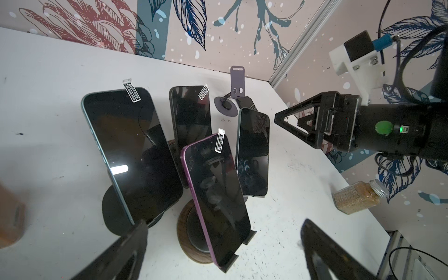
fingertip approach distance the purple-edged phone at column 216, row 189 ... 85 millimetres
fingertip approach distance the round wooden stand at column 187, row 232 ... 91 millimetres
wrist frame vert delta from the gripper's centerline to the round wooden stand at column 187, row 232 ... 140 millimetres down
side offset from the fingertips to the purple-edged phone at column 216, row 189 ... 7 millimetres to the left
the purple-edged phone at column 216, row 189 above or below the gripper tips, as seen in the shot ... Above
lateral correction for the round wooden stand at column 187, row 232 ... Left
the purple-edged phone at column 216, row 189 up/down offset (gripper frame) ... 54 millimetres down
